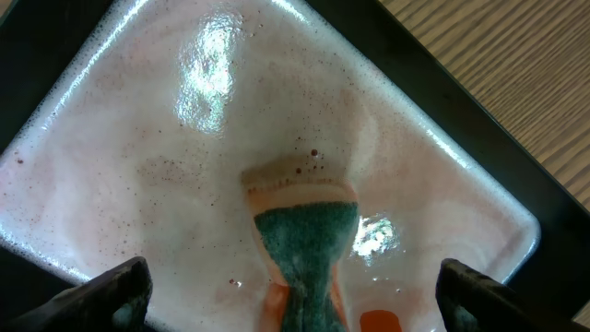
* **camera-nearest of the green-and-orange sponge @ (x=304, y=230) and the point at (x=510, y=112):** the green-and-orange sponge @ (x=304, y=230)
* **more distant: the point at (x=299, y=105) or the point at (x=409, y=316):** the point at (x=409, y=316)
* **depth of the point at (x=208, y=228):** 153 millimetres
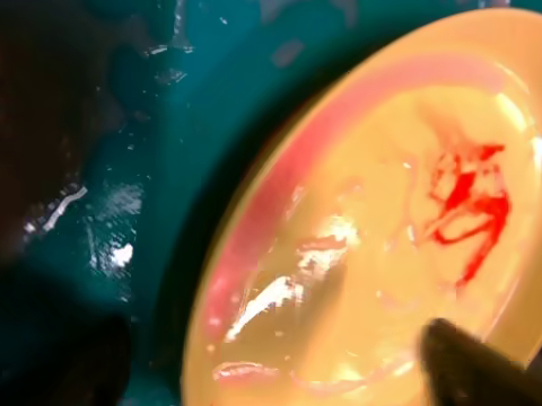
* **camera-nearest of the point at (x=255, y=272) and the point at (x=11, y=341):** the point at (x=11, y=341)
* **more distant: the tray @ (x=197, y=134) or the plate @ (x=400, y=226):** the plate
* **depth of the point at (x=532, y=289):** 174 millimetres
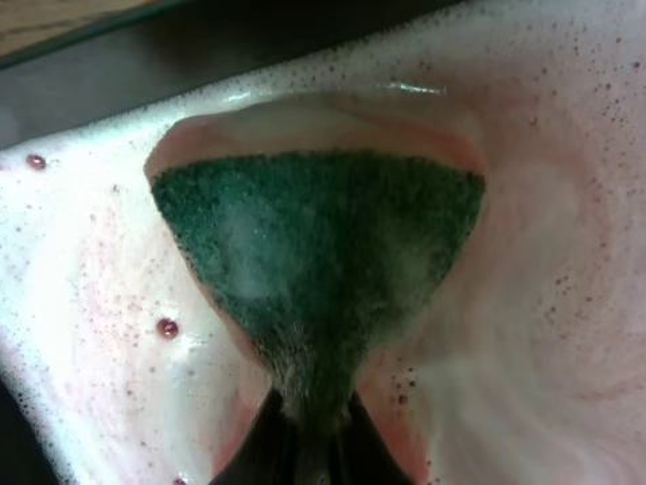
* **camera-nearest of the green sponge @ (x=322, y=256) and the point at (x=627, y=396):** the green sponge @ (x=322, y=256)
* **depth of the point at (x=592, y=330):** 96 millimetres
